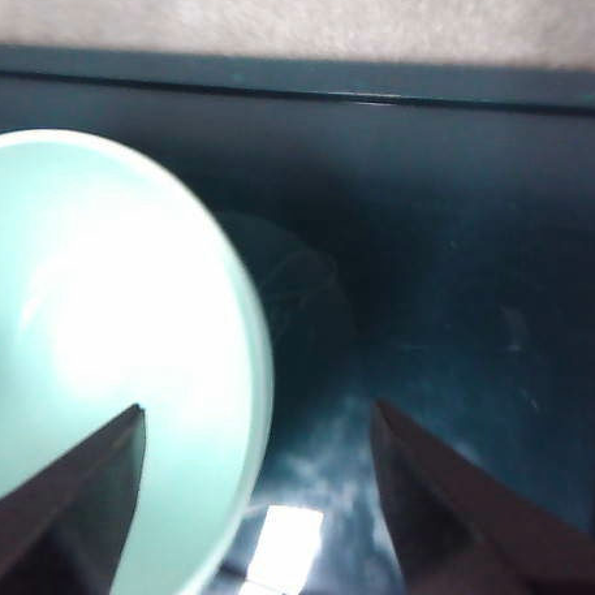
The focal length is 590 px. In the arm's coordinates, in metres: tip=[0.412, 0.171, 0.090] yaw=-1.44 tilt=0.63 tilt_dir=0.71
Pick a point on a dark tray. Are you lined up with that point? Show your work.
Dark tray: pixel (443, 229)
Going straight down, the gripper lands at: (259, 422)
Gap right in the image ≈ 0.036 m
Gap up in the image ≈ 0.049 m
Image right, in the arm's axes = (cos(yaw), sin(yaw)) = (cos(-1.44), sin(-1.44)) = (0.130, -0.991)
Image up, in the arm's axes = (-sin(yaw), cos(yaw)) = (0.991, 0.130)
Move = gap right * image right + gap up * image up = 0.036 * (0.130, -0.991) + 0.049 * (0.991, 0.130) = (0.053, -0.029) m
New position = tip + move = (0.412, 0.171) + (0.053, -0.029) = (0.465, 0.142) m
Distance to move = sqrt(0.053^2 + (-0.029)^2) = 0.060 m
Lined up (within 0.02 m)? 0.060 >= 0.02, so no
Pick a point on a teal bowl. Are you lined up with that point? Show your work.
Teal bowl: pixel (43, 285)
Going straight down, the gripper lands at: (259, 422)
Gap right in the image ≈ -0.086 m
Gap up in the image ≈ 0.037 m
Image right, in the arm's axes = (cos(yaw), sin(yaw)) = (cos(-1.44), sin(-1.44)) = (0.130, -0.991)
Image up, in the arm's axes = (-sin(yaw), cos(yaw)) = (0.991, 0.130)
Move = gap right * image right + gap up * image up = -0.086 * (0.130, -0.991) + 0.037 * (0.991, 0.130) = (0.025, 0.090) m
New position = tip + move = (0.412, 0.171) + (0.025, 0.090) = (0.437, 0.261) m
Distance to move = sqrt(0.025^2 + 0.090^2) = 0.093 m
Lined up (within 0.02 m)? 0.093 >= 0.02, so no
